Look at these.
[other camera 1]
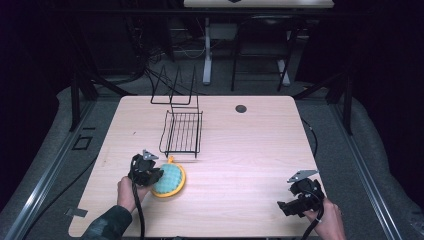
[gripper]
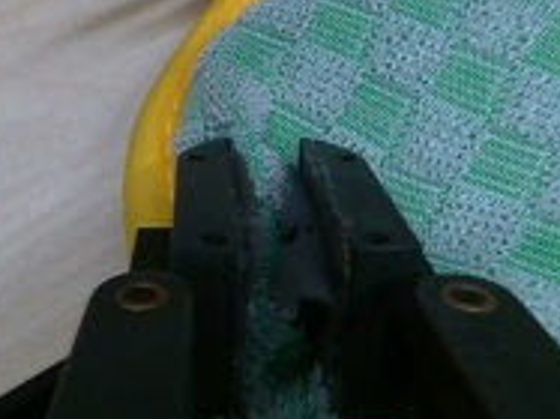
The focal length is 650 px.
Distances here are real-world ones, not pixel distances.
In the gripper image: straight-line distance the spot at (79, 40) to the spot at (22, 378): 7.2 centimetres
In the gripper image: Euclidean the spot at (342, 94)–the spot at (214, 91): 2.1 centimetres
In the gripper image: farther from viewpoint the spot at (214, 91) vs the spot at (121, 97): The spot at (121, 97)
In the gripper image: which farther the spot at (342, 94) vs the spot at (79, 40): The spot at (79, 40)
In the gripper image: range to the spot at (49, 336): 12.3 centimetres
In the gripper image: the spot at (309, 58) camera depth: 10.4 centimetres
